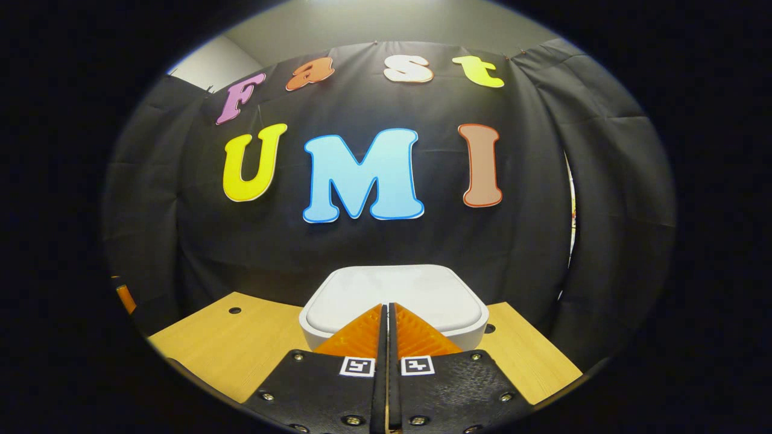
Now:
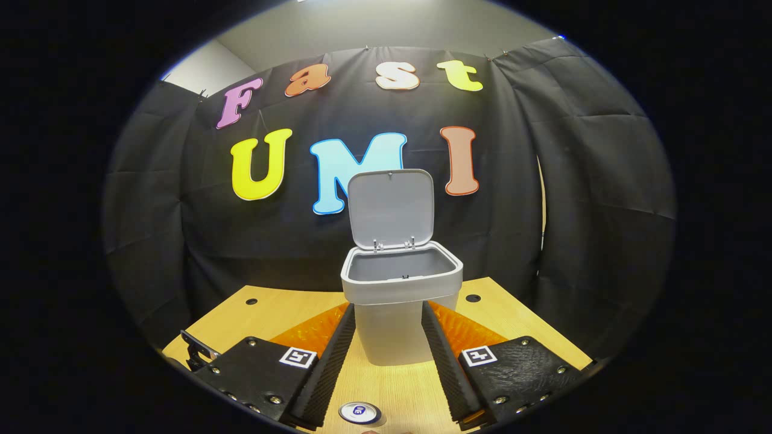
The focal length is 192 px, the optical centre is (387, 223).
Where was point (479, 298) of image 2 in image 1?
[493, 328]
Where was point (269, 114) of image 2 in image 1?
[267, 109]
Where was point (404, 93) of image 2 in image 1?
[416, 86]
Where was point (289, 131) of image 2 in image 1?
[284, 126]
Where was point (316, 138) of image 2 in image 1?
[313, 134]
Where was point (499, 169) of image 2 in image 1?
[525, 177]
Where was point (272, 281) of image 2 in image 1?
[261, 291]
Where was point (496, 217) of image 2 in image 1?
[519, 233]
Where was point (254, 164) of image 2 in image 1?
[245, 161]
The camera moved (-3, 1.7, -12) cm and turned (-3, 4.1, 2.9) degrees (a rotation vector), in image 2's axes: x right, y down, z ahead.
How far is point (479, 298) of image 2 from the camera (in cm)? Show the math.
In image 1: (493, 328)
Lens distortion: too large to triangulate
Depth by eye ≈ 57.5 cm
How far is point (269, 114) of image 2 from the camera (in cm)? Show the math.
In image 1: (267, 109)
Lens distortion: too large to triangulate
Depth by eye ≈ 57.2 cm
